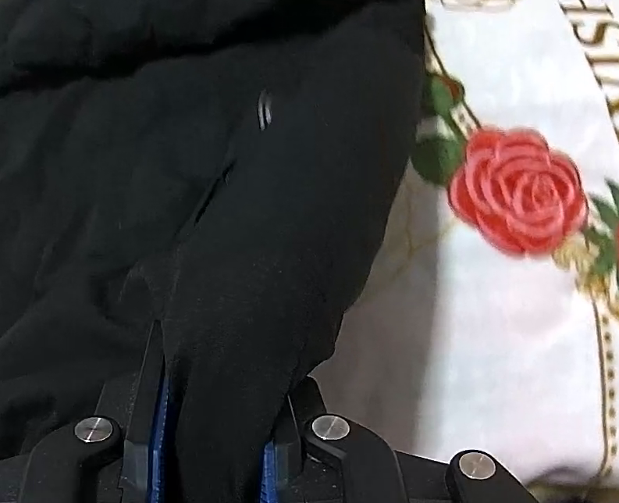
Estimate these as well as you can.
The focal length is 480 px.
<question>In terms of depth, which comes first from the camera: the point at 255,313 or the point at 44,156? Format: JSON</question>
<answer>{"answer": "point at 255,313"}</answer>
<question>Camera-to-point at 492,186 range? (in centimeters) No need to be exact. Format: JSON</question>
<answer>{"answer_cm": 29}</answer>
<question>Please verify whether the lens is less than 40 cm from the point at 454,103. Format: JSON</question>
<answer>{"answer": true}</answer>
